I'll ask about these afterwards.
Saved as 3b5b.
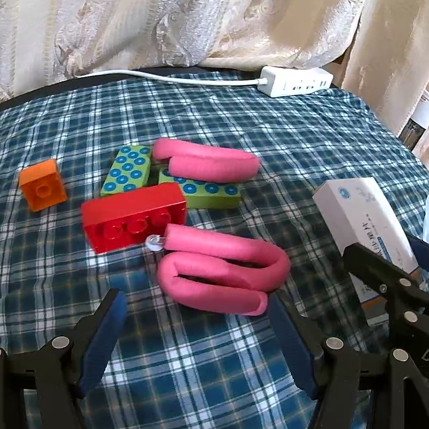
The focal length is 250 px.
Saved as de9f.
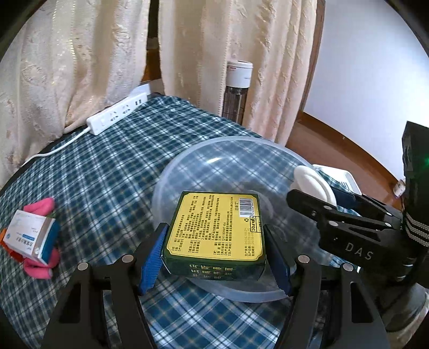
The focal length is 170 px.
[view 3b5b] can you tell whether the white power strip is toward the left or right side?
Right.
